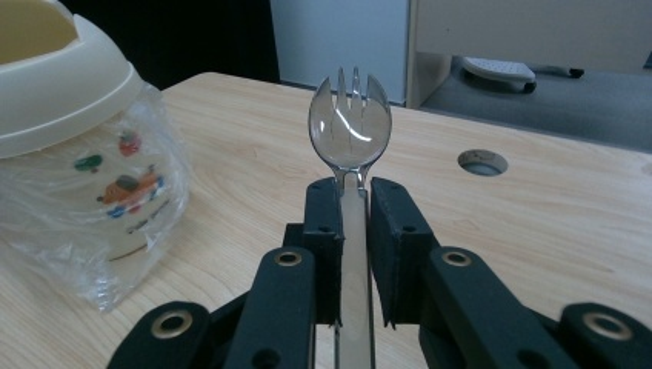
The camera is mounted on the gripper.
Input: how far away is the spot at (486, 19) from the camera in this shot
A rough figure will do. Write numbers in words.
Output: one hundred twenty-three centimetres
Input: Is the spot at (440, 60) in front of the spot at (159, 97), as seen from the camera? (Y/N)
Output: N
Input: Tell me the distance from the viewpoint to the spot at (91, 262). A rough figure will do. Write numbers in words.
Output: twenty-six centimetres
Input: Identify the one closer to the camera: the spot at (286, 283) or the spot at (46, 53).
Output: the spot at (286, 283)
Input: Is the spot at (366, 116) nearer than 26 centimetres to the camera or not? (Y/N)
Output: Y
